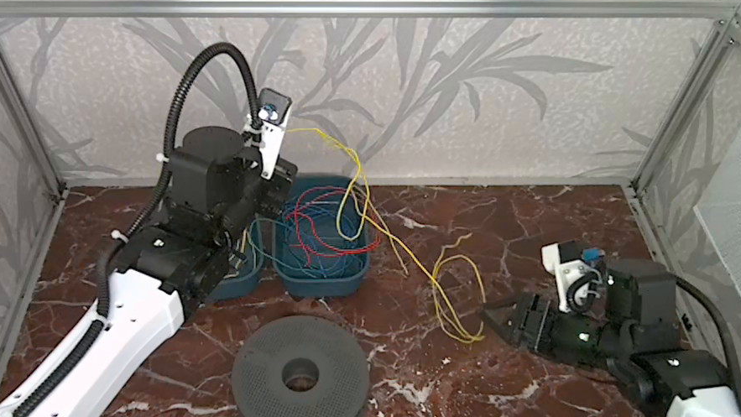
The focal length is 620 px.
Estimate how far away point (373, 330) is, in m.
1.023
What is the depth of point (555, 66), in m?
1.085
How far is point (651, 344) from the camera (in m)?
0.631
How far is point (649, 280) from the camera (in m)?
0.617
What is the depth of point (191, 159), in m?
0.548
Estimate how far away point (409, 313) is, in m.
1.045
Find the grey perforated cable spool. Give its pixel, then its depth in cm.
(300, 383), 95.9 cm
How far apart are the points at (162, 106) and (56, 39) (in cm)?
20.5
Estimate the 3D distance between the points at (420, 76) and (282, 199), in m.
0.524
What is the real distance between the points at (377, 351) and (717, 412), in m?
0.533
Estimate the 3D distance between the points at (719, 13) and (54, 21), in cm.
105.9
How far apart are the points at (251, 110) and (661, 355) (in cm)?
46.8
